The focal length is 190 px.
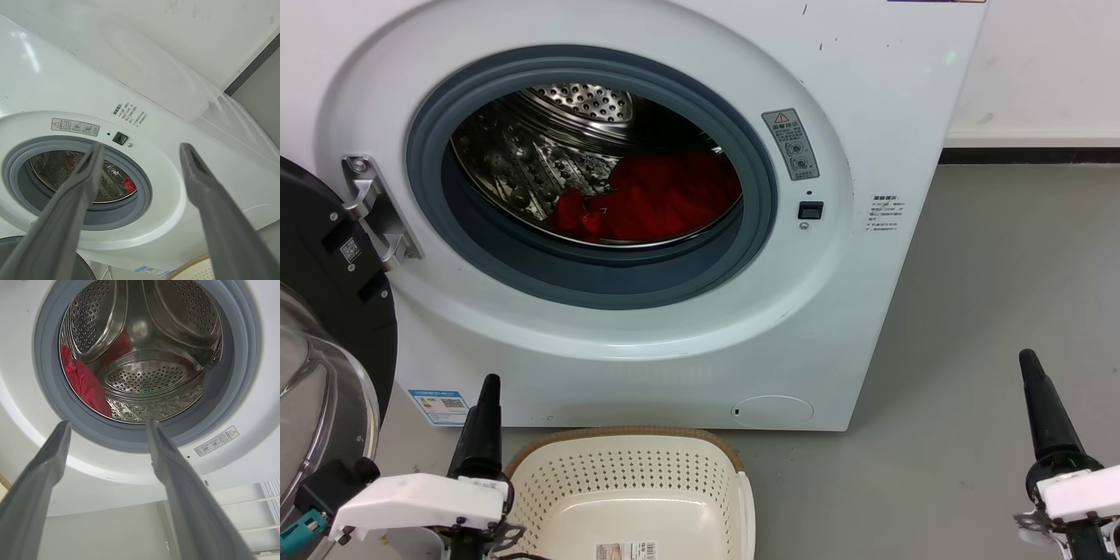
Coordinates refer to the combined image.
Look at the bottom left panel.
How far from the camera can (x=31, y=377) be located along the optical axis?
0.320 metres

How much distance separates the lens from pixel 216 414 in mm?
349

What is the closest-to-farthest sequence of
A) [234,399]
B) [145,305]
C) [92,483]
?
[234,399]
[92,483]
[145,305]

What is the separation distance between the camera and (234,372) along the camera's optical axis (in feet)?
0.997

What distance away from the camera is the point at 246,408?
1.123 feet

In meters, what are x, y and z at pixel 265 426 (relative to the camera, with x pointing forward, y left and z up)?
(0.350, -0.209, -0.011)

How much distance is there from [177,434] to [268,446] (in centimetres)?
15.2

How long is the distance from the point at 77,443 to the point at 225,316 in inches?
13.43

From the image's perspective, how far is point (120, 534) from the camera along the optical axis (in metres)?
0.981

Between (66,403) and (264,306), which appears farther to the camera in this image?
(66,403)

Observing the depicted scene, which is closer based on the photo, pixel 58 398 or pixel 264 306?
pixel 264 306

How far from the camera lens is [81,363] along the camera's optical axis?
0.556 metres

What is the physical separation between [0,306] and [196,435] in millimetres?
392

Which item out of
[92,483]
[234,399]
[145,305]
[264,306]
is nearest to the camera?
[264,306]

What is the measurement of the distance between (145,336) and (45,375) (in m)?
0.431

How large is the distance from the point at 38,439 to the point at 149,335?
487 millimetres

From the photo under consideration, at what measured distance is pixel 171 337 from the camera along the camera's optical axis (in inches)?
25.71

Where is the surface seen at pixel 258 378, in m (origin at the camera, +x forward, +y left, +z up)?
(0.312, -0.178, 0.063)

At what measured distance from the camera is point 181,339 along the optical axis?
659mm

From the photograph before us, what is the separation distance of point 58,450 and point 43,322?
26.9 centimetres

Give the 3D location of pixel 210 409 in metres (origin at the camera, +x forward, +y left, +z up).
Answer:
(0.354, -0.122, 0.019)

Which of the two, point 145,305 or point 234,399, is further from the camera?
point 145,305

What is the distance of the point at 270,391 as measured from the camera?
32.1 centimetres
